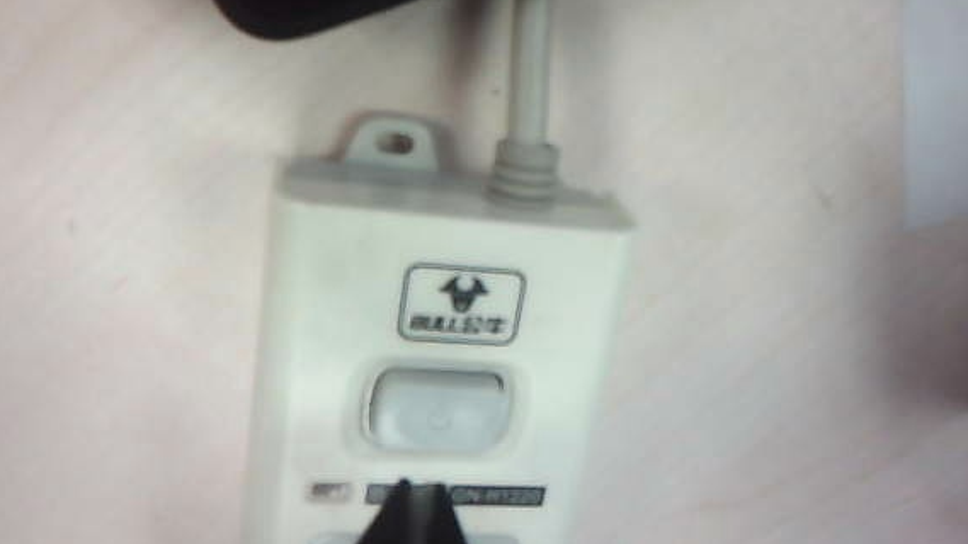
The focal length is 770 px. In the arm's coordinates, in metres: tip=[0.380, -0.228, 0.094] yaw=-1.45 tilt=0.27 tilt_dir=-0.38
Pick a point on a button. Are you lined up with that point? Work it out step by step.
Button: pixel (438, 403)
Spot straight below the gripper: (415, 386)
Error right in the image ≈ 0.004 m
Error up in the image ≈ -0.002 m
Image right, in the arm's axes = (cos(yaw), sin(yaw)) = (cos(-1.45), sin(-1.45)) = (0.121, -0.993)
Image up, in the arm's axes = (-sin(yaw), cos(yaw)) = (0.993, 0.121)
Move = error right * image right + error up * image up = 0.004 * (0.121, -0.993) + (-0.002) * (0.993, 0.121) = (-0.002, -0.004) m
Target = tip + move = (0.380, -0.228) + (-0.002, -0.004) = (0.378, -0.232) m
Length of the move = sqrt((-0.002)^2 + (-0.004)^2) = 0.004 m
Lined up (within 0.02 m)? 0.004 < 0.02, so yes
